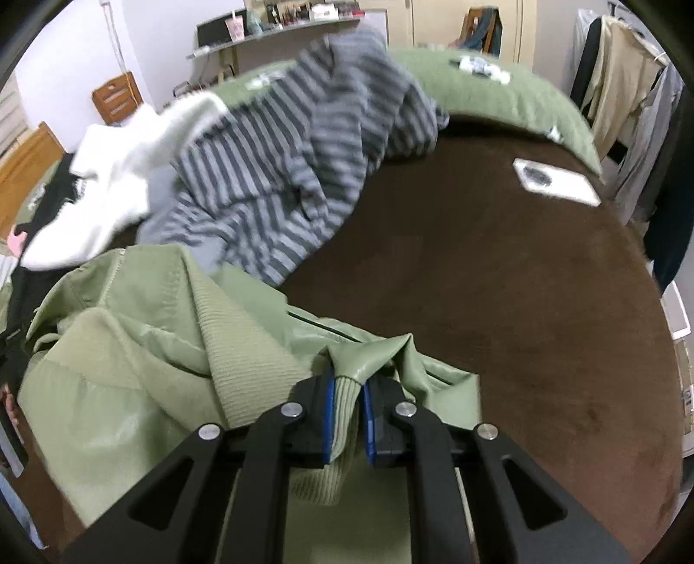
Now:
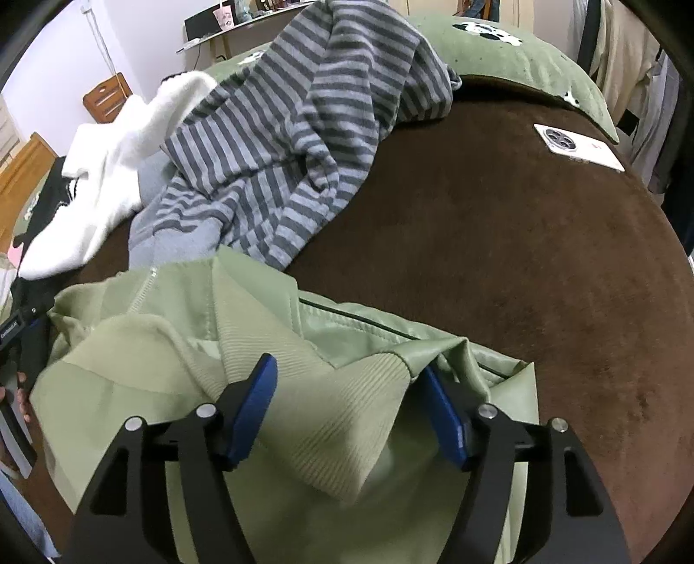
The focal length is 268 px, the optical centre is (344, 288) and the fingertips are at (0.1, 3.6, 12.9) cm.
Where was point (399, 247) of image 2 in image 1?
[374, 275]
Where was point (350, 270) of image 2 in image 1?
[332, 292]
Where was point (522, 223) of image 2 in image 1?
[489, 257]
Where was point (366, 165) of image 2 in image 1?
[352, 200]
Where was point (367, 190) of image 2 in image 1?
[352, 223]
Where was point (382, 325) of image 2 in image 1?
[353, 338]
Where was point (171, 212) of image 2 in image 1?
[180, 227]
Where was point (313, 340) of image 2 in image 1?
[297, 346]
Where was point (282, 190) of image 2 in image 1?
[278, 217]
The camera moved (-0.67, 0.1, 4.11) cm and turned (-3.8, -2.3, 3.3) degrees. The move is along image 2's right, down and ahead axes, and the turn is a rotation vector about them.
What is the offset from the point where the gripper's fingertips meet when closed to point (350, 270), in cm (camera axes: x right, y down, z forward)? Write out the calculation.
In image 1: (332, 292)
Lens distortion: small
Without the rotation = (332, 292) rotated by (3.8, 2.3, -3.3) degrees = (342, 275)
Disparity in x = 342 - 350 = -8 px, too small to triangulate
Depth: about 21.4 cm
Right of the camera = (x - centre x) * depth / focal length = (350 - 344) * 21.4 / 268 = 0.5 cm
Down from the camera = (y - centre y) * depth / focal length = (270 - 288) * 21.4 / 268 = -1.4 cm
From the fingertips = (right, down, depth) - fingertips = (0.5, -1.4, 21.4) - (0.1, 3.6, 12.9) = (0.4, -5.0, 8.5) cm
Between the fingers? no
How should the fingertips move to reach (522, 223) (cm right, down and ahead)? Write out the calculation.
In image 1: (489, 257)
Lens distortion: too large to triangulate
Depth: about 20.4 cm
Right of the camera: about 16.6 cm
Down from the camera: about -6.1 cm
From the fingertips = (right, down, depth) - fingertips = (16.6, -6.1, 20.4) - (0.1, 3.6, 12.9) = (16.5, -9.7, 7.5) cm
Between the fingers? no
